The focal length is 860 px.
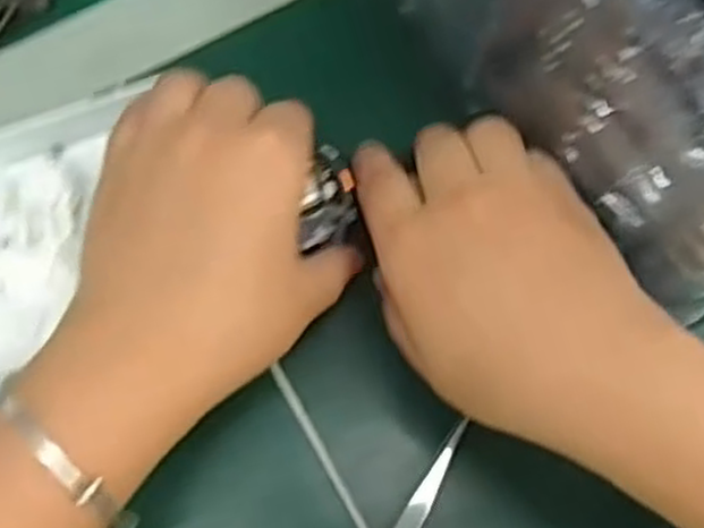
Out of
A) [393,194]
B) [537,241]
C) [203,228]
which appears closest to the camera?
[203,228]

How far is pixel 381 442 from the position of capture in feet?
1.270

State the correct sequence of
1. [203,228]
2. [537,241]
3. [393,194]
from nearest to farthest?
[203,228] → [537,241] → [393,194]

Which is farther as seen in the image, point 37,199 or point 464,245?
point 37,199

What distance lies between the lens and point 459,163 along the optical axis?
331 mm

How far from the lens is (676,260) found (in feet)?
1.033

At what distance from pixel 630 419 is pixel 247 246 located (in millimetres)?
134

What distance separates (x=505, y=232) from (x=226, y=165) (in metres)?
0.096

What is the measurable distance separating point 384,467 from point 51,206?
0.184 m

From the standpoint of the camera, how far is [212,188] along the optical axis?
271 millimetres

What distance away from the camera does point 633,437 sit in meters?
0.281

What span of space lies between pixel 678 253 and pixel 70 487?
21.7 cm

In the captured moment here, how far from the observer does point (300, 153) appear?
0.976 ft

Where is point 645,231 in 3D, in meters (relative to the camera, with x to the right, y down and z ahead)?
(0.102, -0.010, 0.319)

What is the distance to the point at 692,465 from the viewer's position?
274 mm

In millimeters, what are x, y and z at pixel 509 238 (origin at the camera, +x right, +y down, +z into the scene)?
(52, -7, 298)

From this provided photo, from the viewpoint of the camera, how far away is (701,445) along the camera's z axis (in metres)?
0.273

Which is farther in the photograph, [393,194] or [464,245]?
[393,194]

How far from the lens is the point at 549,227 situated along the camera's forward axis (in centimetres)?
29.8

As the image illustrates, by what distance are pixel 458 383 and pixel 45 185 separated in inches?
7.17

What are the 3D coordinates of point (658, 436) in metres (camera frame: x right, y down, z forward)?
(0.095, 0.055, 0.278)

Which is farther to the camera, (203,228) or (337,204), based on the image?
(337,204)

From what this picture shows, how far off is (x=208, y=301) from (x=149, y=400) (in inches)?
1.44
